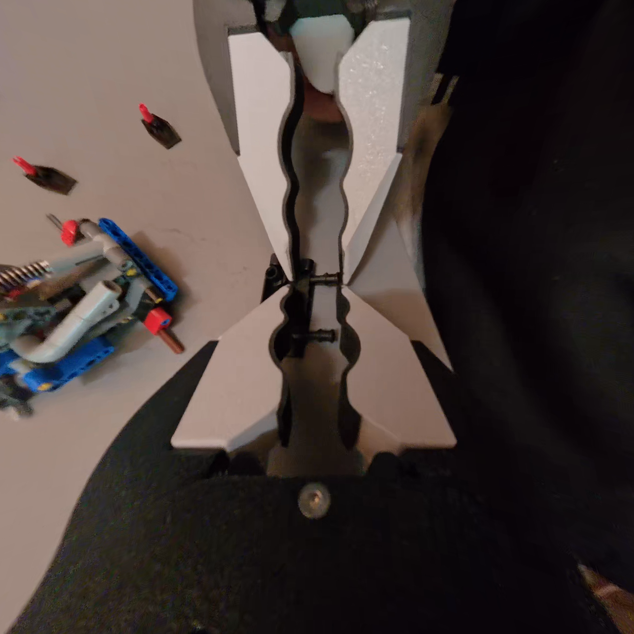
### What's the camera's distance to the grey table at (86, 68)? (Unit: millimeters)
195mm

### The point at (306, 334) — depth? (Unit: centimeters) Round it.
15cm

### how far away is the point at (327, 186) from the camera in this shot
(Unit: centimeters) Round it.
18cm

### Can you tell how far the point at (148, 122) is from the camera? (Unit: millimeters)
177mm

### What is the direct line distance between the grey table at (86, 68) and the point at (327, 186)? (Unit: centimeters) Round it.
20cm

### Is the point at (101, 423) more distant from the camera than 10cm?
yes

